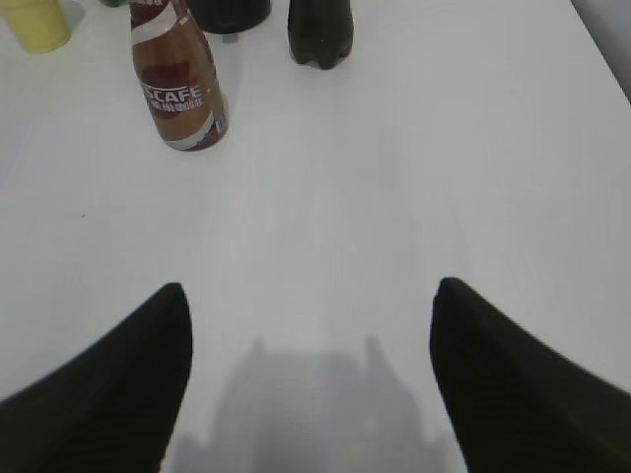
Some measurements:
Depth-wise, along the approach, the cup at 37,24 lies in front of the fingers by 14.7 inches.
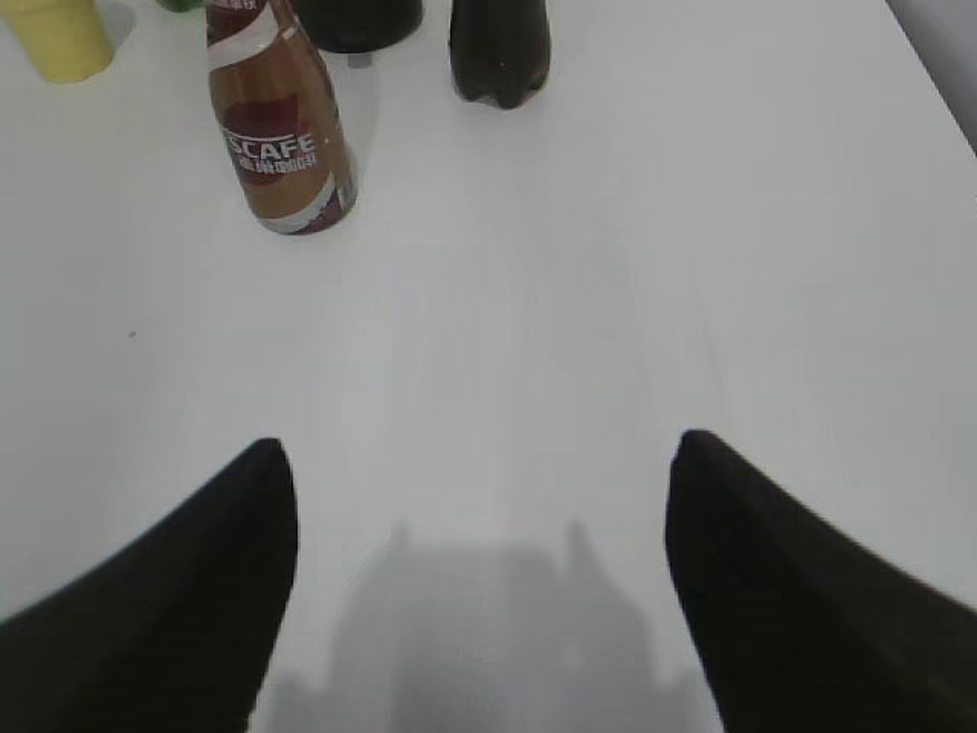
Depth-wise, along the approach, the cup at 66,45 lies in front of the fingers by 14.8 inches.
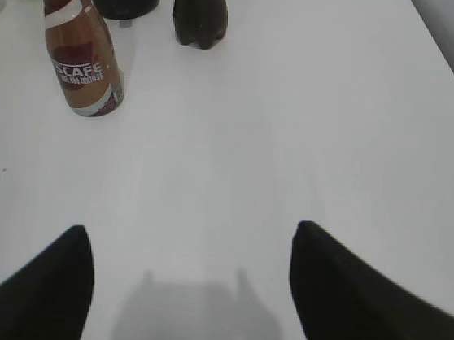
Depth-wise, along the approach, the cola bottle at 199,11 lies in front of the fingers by 12.3 inches.
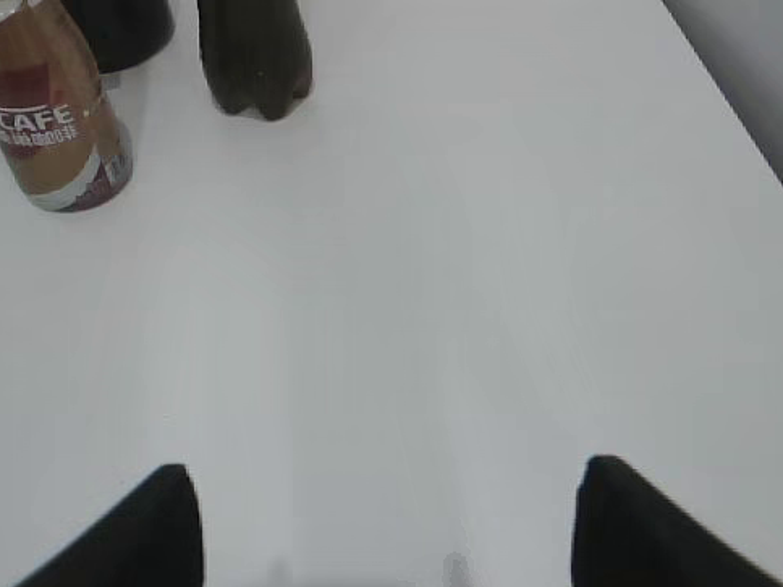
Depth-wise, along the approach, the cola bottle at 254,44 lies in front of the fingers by 12.3 inches.
